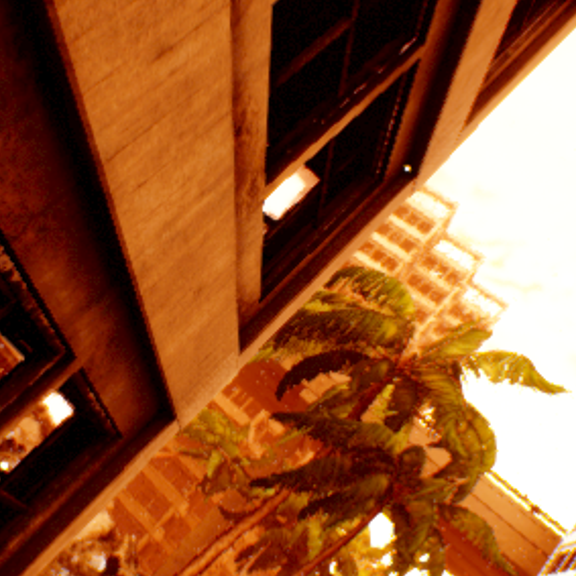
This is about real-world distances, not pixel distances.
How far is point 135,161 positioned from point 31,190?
15.4 inches

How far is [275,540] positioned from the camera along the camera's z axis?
33.4 metres

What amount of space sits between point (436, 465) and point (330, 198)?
38.3m

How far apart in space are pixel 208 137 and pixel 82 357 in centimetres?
137

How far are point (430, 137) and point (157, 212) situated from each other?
3419 mm

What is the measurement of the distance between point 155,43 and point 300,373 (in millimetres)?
14889

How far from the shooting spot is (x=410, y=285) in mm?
73365

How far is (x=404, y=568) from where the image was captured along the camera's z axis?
47.4 feet

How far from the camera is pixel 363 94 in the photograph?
4.14 m

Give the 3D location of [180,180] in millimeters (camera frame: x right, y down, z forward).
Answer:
(-463, -457, 2675)

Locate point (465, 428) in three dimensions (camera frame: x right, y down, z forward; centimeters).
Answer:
(420, 340, 1691)

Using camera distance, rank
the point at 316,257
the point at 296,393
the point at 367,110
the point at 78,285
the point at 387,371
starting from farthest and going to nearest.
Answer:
the point at 296,393 → the point at 387,371 → the point at 367,110 → the point at 316,257 → the point at 78,285

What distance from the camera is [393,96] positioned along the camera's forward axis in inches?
189

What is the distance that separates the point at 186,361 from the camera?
13.6ft

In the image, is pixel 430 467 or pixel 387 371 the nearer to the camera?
pixel 387 371

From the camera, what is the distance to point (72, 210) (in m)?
2.42

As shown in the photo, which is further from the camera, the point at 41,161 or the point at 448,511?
the point at 448,511

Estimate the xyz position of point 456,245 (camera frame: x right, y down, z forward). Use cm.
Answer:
(1825, -500, 7610)

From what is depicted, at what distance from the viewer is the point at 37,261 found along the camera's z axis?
245 centimetres

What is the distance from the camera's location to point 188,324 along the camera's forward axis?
12.4 feet

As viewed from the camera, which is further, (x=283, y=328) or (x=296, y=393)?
(x=296, y=393)

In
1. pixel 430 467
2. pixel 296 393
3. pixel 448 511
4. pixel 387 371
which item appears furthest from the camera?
pixel 296 393

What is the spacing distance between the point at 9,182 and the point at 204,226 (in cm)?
121
